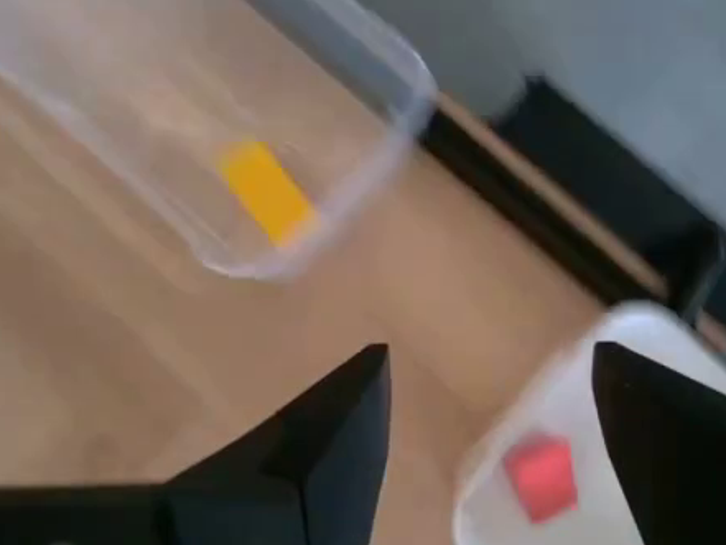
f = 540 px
<question>Pretend the robot grabs the small red rectangular block at (540, 470) and brings it to the yellow block at (272, 198). Does the gripper carry it left or right in the frame?</question>
<answer>left</answer>
<question>As the frame is displayed, does the small red rectangular block at (540, 470) sit down or up from the yellow block at (272, 198)?</question>
<answer>down</answer>
